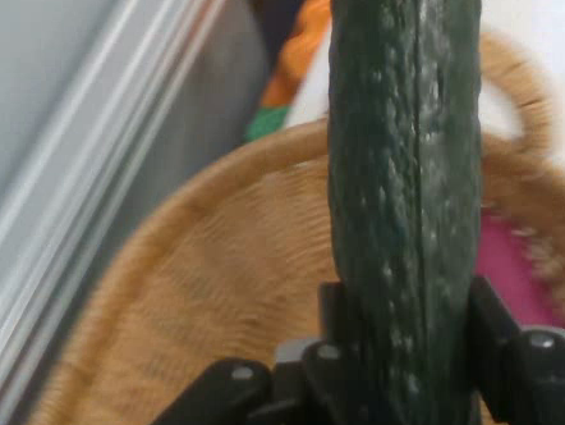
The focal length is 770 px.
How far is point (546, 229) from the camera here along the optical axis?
36.6cm

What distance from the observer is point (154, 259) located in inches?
15.13

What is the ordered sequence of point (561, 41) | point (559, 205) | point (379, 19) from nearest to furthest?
point (379, 19)
point (559, 205)
point (561, 41)

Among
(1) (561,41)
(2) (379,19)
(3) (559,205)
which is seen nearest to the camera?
(2) (379,19)

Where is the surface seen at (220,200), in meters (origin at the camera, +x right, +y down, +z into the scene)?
(-0.031, -0.006, 0.391)

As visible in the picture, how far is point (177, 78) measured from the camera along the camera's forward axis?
1.859 ft

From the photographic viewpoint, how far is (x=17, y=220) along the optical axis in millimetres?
499

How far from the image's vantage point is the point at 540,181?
14.28 inches

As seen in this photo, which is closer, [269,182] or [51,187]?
[269,182]

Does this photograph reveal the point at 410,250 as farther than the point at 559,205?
No

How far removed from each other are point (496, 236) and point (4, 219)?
1.022ft

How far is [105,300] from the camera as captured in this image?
0.365 meters

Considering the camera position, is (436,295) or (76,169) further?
(76,169)

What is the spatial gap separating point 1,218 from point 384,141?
40.2cm

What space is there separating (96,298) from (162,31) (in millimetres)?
261

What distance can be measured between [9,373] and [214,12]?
306 millimetres

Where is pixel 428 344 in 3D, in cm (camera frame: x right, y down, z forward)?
(3.0, 2.7, 15.8)

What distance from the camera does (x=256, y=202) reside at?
1.308 feet

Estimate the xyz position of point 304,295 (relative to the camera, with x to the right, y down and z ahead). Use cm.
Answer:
(1.2, 4.4, 41.1)

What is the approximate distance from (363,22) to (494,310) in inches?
2.52

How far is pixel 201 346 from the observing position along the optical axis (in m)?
0.407

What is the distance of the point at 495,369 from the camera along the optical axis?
5.81 inches
